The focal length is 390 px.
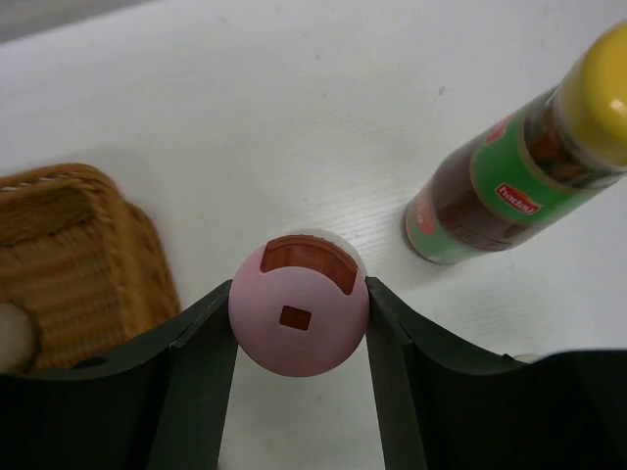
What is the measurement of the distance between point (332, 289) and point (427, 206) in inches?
3.46

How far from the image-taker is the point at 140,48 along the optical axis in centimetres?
29.8

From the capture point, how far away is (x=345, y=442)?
250 mm

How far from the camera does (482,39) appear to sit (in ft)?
0.93

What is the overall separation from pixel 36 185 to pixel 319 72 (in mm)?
200

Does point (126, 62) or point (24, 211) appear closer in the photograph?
point (24, 211)

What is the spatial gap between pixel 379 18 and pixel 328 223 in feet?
0.54

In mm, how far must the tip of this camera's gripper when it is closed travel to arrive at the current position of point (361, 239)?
125

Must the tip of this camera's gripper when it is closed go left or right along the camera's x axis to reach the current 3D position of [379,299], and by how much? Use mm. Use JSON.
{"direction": "right", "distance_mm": 24}

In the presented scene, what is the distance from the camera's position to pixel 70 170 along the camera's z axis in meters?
0.22

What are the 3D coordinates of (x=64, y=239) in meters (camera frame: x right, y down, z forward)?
(-0.175, 0.001, 0.266)

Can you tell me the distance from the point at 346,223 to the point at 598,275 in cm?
17.2

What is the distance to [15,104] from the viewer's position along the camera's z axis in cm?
29.7

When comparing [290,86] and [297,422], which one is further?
[290,86]

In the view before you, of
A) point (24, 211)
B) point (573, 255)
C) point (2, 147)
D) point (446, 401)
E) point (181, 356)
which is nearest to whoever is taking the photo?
point (446, 401)

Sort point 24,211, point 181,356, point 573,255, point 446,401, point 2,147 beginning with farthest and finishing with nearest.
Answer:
point 2,147
point 573,255
point 24,211
point 181,356
point 446,401

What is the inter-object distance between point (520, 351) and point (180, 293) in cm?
23.3

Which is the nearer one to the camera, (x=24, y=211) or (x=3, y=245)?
(x=24, y=211)

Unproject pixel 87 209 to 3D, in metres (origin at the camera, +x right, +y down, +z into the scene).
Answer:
(-0.149, -0.019, 0.251)

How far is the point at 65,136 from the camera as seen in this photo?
291 millimetres

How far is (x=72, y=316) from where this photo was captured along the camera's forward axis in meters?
0.26

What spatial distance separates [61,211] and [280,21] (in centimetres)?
20.9

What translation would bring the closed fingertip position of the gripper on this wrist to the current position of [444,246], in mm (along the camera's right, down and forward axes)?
(71, -15, 48)

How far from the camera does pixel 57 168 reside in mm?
220

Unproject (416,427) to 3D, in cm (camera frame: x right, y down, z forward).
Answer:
(1.8, 3.3, 6.6)

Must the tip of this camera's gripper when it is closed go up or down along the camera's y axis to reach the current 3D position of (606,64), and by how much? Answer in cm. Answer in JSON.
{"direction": "up", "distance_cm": 5.7}

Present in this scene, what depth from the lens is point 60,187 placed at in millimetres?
221
